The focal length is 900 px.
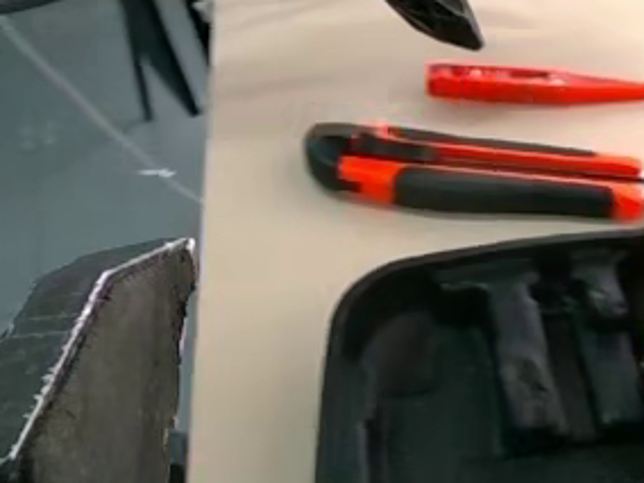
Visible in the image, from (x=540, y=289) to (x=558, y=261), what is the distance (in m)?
0.011

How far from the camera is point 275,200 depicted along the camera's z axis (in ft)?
1.214

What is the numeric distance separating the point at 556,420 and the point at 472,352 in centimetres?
4.1

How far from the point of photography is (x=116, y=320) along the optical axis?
3.07 inches

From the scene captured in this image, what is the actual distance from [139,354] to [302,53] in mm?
379

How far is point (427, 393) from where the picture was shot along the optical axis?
27.8cm

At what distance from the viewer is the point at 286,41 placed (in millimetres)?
457

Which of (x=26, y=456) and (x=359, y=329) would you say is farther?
(x=359, y=329)

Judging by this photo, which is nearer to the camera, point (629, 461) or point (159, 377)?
point (159, 377)

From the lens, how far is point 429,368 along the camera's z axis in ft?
0.932

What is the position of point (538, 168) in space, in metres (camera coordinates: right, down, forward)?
(0.086, -0.029, 0.348)

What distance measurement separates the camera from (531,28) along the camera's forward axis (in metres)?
0.439

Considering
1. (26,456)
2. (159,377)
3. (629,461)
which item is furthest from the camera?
(629,461)

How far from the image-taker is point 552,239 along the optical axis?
0.950 ft

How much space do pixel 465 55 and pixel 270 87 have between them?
3.69 inches

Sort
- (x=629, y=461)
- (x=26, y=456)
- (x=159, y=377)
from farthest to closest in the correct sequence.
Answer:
(x=629, y=461)
(x=159, y=377)
(x=26, y=456)

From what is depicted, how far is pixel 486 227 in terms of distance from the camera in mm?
342

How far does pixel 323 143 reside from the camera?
36.8 cm

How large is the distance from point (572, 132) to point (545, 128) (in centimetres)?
1.2

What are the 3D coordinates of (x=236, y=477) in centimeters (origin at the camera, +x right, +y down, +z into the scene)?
(-2.5, 7.1, 27.6)

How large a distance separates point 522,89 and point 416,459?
190 mm

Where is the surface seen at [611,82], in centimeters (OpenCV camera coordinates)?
(12.7, -7.0, 38.5)
